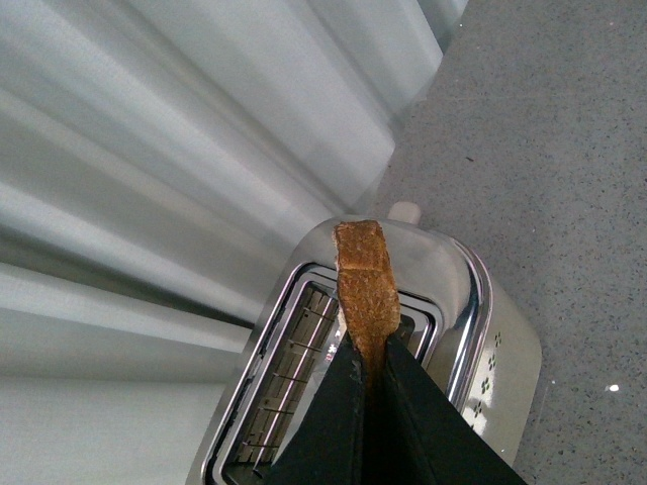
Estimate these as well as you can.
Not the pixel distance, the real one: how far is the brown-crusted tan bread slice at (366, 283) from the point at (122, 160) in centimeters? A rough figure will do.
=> 33 cm
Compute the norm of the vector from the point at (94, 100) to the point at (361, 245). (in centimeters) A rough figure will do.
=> 30 cm
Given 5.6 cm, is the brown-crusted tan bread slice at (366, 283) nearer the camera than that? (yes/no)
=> no
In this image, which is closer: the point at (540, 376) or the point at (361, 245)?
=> the point at (361, 245)
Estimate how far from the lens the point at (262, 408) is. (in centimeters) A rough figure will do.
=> 27 cm
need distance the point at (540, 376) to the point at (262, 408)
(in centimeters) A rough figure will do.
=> 23 cm
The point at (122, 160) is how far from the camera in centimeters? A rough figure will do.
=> 35 cm
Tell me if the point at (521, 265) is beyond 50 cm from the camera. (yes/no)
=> no
